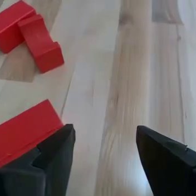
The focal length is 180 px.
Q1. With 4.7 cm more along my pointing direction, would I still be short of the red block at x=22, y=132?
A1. No.

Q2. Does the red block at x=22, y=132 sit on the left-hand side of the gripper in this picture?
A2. Yes.

